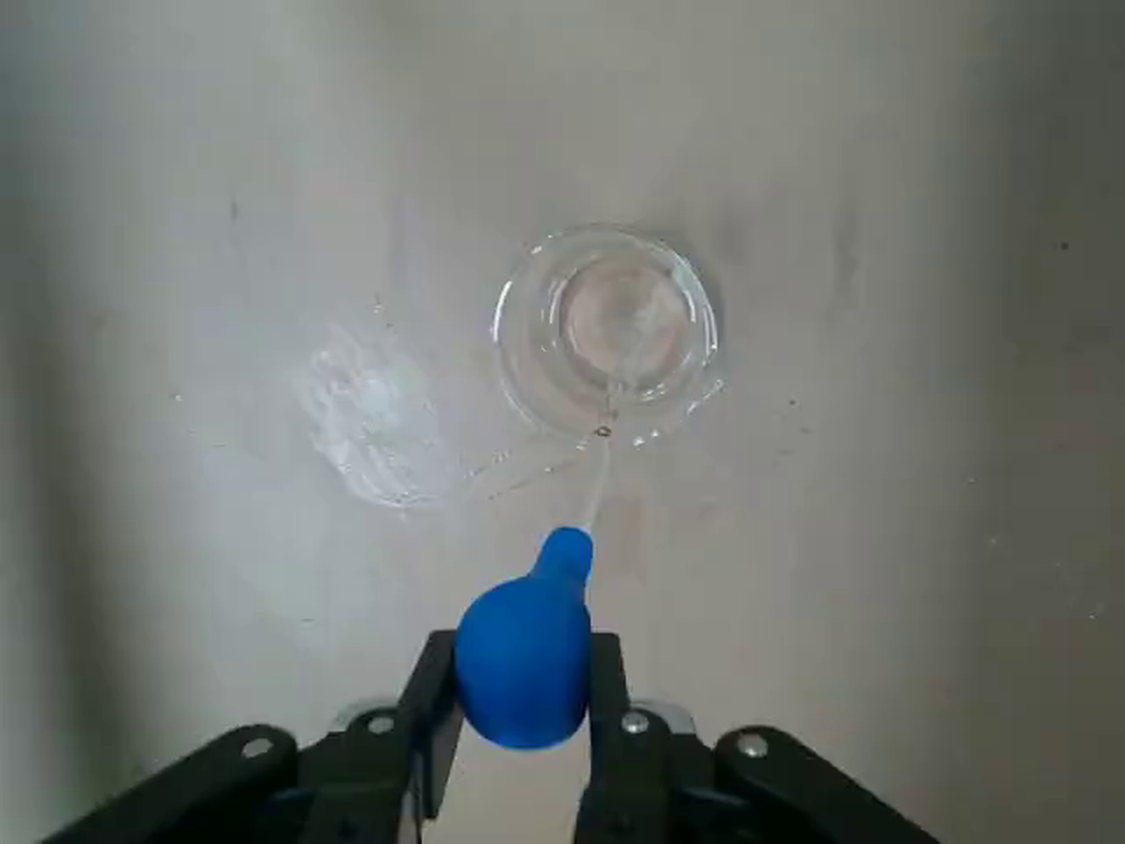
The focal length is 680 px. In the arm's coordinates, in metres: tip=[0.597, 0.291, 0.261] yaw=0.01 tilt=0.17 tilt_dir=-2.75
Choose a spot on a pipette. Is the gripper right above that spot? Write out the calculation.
Pipette: pixel (524, 665)
Going straight down, the gripper lands at: (527, 663)
Gap right in the picture: about 0.005 m
Gap up in the picture: about 0.011 m
Picture right, in the arm's axes = (cos(yaw), sin(yaw)) = (cos(0.01), sin(0.01)) = (1.000, 0.010)
Picture up, in the arm's axes = (-sin(yaw), cos(yaw)) = (-0.010, 1.000)
Move = gap right * picture right + gap up * picture up = 0.005 * (1.000, 0.010) + 0.011 * (-0.010, 1.000) = (0.005, 0.011) m
New position = tip + move = (0.597, 0.291) + (0.005, 0.011) = (0.602, 0.302) m
Distance to move = sqrt(0.005^2 + 0.011^2) = 0.012 m
Lined up (within 0.02 m)? 0.012 < 0.02, so yes
